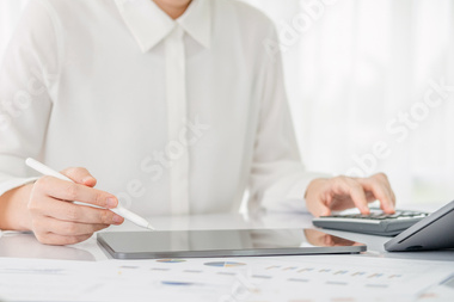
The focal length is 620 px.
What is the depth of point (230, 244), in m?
0.755
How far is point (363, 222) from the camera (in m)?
0.935
